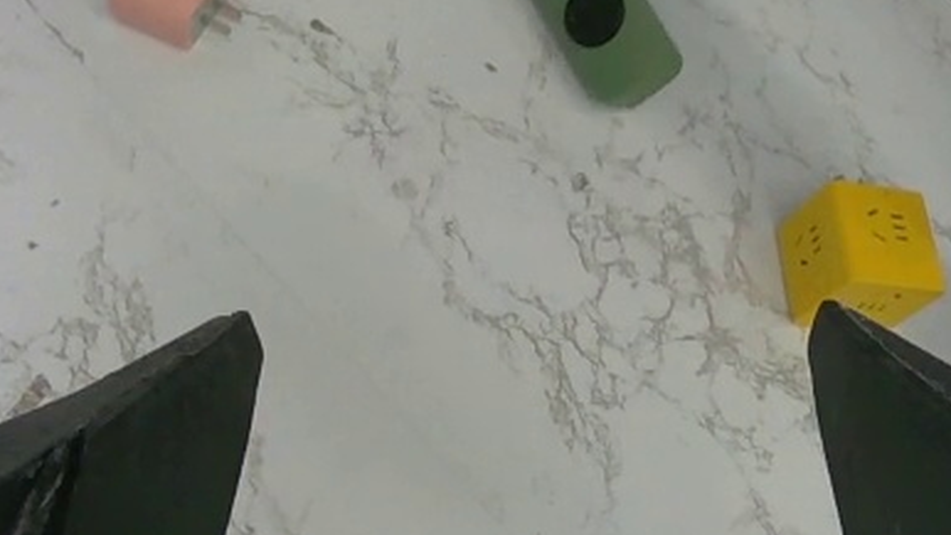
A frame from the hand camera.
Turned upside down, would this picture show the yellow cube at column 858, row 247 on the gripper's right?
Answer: no
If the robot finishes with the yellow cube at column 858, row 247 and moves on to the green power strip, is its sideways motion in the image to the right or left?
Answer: left
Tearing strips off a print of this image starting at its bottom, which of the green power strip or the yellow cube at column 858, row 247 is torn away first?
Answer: the yellow cube
